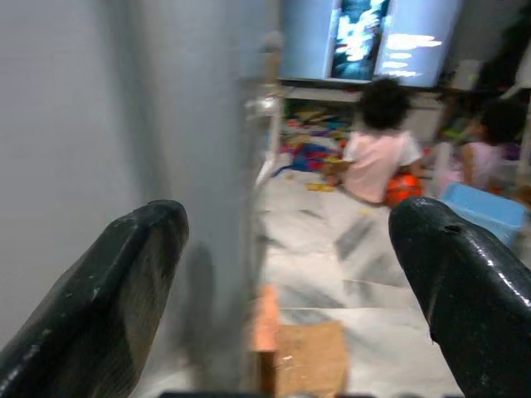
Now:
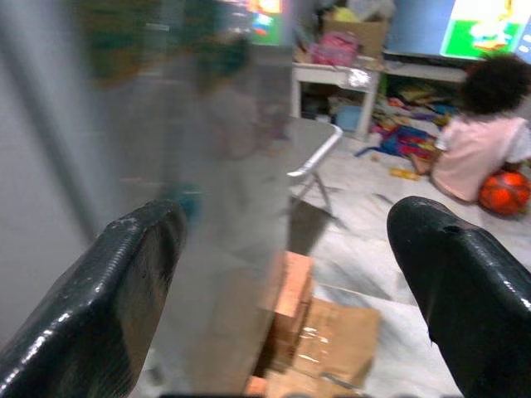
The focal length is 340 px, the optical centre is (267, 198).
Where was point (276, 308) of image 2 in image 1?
[258, 347]
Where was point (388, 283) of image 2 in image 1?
[338, 293]
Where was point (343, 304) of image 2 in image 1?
[306, 323]
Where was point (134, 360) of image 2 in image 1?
on the gripper
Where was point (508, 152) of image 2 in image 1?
[401, 157]
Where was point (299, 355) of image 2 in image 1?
[280, 387]
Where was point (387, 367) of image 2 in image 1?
[361, 373]
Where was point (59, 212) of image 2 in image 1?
hidden
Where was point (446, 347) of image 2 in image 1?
on the gripper
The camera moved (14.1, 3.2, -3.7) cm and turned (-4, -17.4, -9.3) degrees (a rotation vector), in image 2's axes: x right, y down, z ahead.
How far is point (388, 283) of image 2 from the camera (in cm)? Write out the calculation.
In image 1: (338, 293)
Lens distortion: small
Without the rotation = (338, 293) rotated by (4, 17.4, 9.3) degrees = (437, 297)
Disparity in x = 437 − 388 = 49 px
Pixels from centre = 437 − 267 = 170 px
Depth = (focal length × move right − pixels from centre × move ahead) / disparity = (340 × 14.1 − 170 × (-3.7)) / 49 = (4794 − (-629)) / 49 = 5423 / 49 = 110.7 cm
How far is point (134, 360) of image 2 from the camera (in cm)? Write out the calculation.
In image 1: it moves with the camera, so can't triangulate
Depth ≈ 7.1 cm
